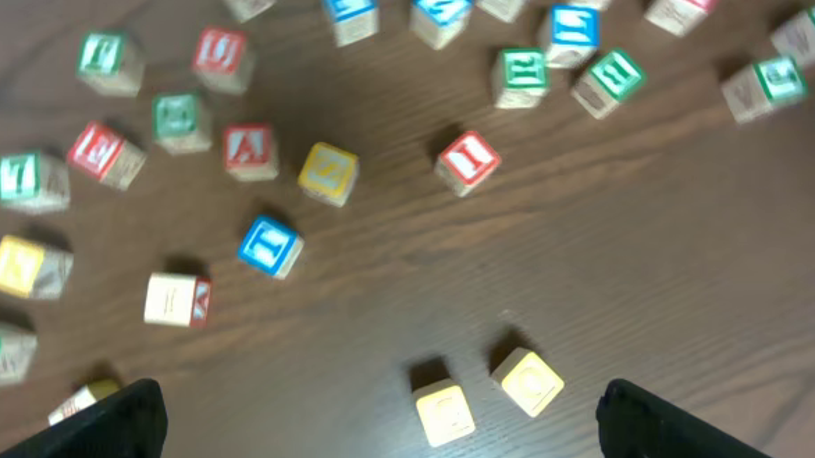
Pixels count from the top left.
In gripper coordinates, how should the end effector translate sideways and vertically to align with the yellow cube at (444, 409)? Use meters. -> right 0.042 m, down 0.142 m
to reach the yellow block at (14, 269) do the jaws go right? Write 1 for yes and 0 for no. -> 0
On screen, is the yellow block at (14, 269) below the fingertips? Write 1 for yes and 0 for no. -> 0
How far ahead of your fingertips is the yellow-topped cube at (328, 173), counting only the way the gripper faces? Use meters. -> approximately 0.222 m
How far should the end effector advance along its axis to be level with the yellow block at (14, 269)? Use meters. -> approximately 0.185 m
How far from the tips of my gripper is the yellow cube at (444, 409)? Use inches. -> approximately 7.9 in
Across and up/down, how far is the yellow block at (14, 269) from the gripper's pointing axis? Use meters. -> left 0.237 m, down 0.069 m
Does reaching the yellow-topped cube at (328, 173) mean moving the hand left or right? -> left
